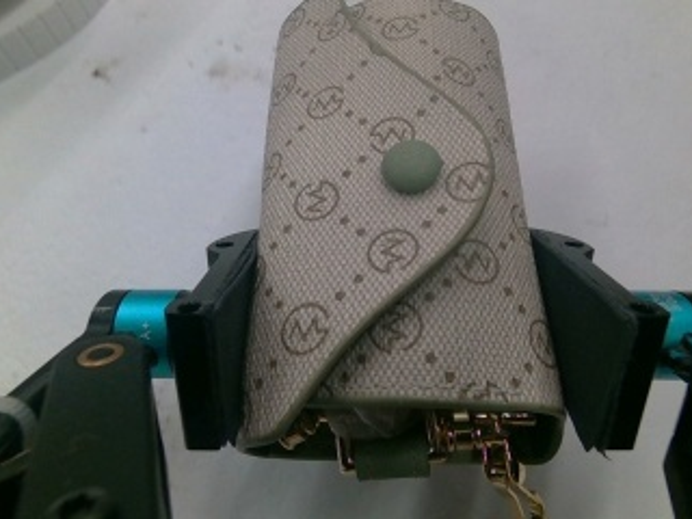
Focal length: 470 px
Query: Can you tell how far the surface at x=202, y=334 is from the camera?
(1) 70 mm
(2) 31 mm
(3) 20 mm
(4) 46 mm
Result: 1
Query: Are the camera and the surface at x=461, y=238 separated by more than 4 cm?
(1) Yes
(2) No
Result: 1
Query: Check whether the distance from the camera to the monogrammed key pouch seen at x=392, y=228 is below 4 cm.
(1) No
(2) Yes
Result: 1
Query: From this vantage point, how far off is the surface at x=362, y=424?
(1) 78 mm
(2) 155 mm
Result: 1
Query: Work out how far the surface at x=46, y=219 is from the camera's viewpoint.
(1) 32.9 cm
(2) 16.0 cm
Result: 2
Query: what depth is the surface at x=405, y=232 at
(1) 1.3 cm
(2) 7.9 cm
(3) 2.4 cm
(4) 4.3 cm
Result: 2
